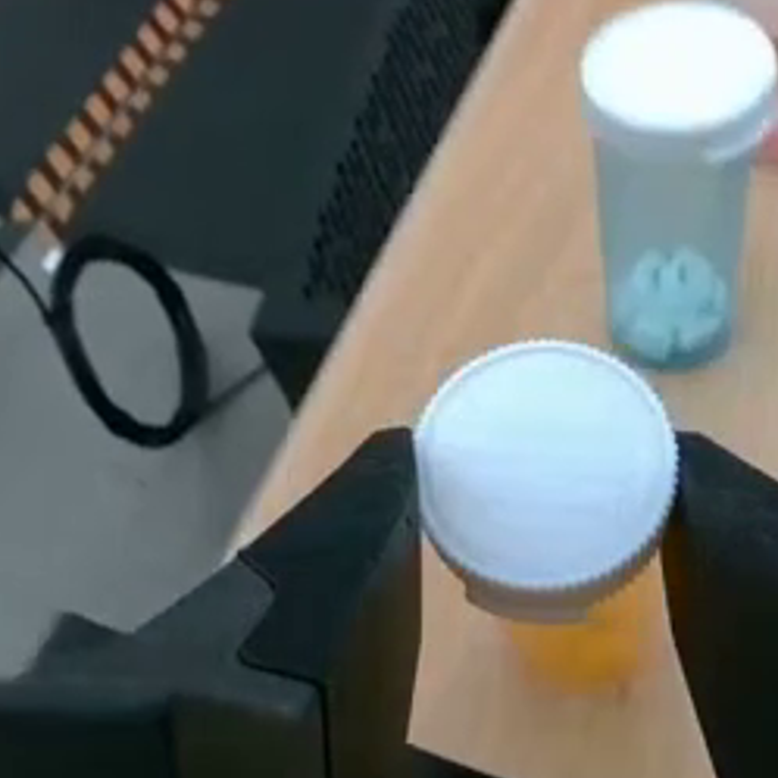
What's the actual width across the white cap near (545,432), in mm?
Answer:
It's about 25 millimeters across.
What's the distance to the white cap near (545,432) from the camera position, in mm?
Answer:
The white cap near (545,432) sits about 97 millimeters away.
